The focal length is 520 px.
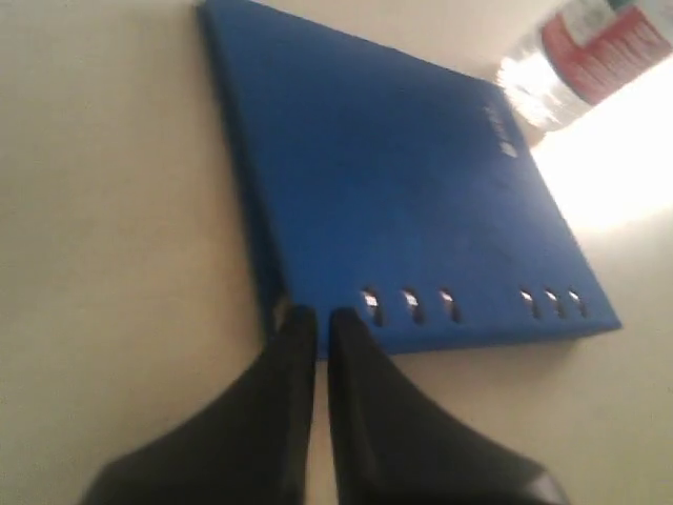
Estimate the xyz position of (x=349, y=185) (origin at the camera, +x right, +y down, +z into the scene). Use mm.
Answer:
(6, -17, 199)

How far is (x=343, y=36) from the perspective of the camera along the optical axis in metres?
0.249

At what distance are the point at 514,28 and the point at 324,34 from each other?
224 millimetres

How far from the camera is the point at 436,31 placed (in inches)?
13.26

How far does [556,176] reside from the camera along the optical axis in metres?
0.328

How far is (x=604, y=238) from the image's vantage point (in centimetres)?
32.9

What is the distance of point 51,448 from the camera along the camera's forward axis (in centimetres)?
13.6

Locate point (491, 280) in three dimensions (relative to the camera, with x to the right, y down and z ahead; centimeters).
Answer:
(6.5, 2.1, 21.6)

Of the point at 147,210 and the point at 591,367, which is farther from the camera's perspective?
the point at 591,367

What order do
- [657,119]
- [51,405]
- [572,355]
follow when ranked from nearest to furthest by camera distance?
[51,405]
[572,355]
[657,119]

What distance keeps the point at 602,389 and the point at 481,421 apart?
0.089 metres

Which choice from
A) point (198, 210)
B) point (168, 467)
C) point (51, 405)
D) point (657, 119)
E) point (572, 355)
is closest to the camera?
point (168, 467)

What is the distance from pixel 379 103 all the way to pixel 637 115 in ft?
1.107

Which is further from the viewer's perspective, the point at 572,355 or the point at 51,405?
the point at 572,355

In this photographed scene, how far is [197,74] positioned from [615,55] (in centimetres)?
22.7

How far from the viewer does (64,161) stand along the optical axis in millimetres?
171

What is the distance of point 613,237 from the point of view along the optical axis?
33.7cm

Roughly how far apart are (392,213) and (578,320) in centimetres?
10.6

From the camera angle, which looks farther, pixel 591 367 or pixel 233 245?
pixel 591 367

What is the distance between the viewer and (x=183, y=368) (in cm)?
16.1

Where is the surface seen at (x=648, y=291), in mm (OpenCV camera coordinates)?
(197, 39, 329)

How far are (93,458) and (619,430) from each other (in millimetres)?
233

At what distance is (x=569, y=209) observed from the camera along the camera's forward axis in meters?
0.320
